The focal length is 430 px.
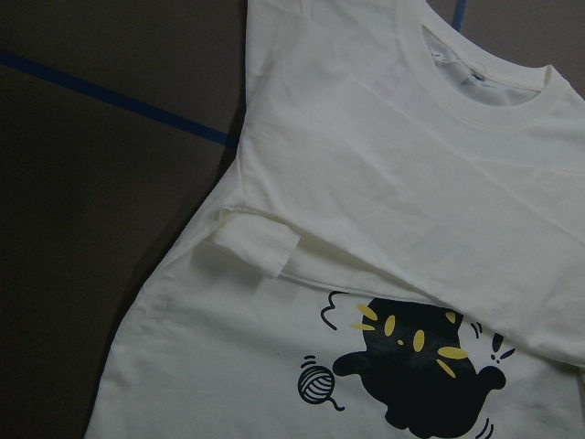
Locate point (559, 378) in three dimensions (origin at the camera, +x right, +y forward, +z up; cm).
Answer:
(25.8, 40.9, -15.1)

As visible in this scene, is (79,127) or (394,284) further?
(394,284)

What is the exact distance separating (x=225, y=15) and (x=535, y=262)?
364 millimetres

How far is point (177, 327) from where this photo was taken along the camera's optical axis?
0.319 m

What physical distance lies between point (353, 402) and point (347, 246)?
12.7 centimetres

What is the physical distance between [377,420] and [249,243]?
180 millimetres

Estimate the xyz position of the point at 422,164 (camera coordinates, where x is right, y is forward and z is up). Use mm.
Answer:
(119, 390, 53)

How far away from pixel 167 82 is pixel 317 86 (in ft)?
0.414

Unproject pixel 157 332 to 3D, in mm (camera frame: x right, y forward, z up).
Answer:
(-100, 315, -82)

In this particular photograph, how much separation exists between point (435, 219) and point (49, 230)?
31.3cm

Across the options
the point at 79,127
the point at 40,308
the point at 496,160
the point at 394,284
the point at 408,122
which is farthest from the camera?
the point at 496,160

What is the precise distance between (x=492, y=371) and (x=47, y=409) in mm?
362

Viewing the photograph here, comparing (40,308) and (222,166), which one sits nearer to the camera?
(40,308)

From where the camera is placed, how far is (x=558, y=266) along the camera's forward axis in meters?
0.416

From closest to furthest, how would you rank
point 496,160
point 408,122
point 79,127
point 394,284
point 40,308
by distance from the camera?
point 40,308, point 79,127, point 394,284, point 408,122, point 496,160

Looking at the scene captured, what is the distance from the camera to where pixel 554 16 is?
1.536 feet

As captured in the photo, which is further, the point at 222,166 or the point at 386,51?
the point at 386,51

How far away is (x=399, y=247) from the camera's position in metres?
0.371

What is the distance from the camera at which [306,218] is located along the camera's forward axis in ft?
1.137

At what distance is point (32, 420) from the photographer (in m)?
0.286

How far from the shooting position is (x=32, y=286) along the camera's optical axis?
0.296 meters

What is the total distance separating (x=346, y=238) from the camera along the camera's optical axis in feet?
1.170

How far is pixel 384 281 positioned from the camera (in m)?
0.364
